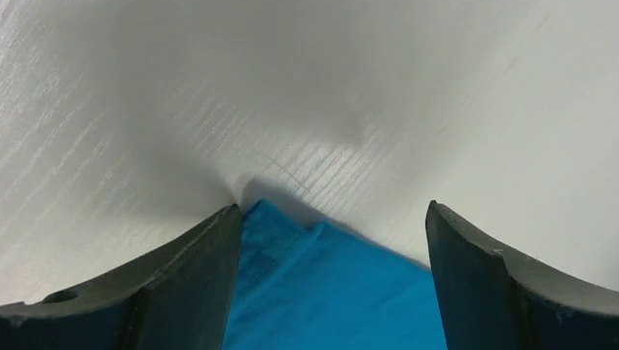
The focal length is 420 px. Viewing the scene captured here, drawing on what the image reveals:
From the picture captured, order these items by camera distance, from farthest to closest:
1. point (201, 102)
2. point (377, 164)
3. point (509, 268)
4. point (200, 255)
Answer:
1. point (377, 164)
2. point (201, 102)
3. point (200, 255)
4. point (509, 268)

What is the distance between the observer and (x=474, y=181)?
194 millimetres

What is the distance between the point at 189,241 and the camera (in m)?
0.107

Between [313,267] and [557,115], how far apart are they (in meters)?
0.135

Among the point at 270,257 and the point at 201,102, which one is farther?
the point at 270,257

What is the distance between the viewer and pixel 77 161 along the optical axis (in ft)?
0.402

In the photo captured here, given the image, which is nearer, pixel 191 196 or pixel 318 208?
pixel 191 196

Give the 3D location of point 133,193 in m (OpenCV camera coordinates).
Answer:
(-0.054, 0.006, 0.134)

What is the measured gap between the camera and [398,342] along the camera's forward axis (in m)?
0.245

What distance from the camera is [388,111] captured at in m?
0.153

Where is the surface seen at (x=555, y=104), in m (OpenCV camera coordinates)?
(0.114, -0.033, 0.186)

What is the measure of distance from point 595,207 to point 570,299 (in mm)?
236

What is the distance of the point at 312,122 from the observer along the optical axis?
0.472ft

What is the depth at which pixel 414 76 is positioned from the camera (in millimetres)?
149

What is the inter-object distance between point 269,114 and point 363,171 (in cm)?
4.8

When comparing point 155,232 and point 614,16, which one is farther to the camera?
point 614,16

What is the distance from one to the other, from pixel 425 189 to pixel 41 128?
141 mm

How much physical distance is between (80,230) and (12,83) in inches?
1.91

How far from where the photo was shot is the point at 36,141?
11.6 centimetres

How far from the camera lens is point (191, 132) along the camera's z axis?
0.130 meters

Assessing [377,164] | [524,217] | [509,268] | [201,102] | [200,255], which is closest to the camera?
[509,268]

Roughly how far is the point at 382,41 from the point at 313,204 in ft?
0.217

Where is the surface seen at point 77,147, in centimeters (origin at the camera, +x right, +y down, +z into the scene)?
(-6.4, -0.8, 12.0)
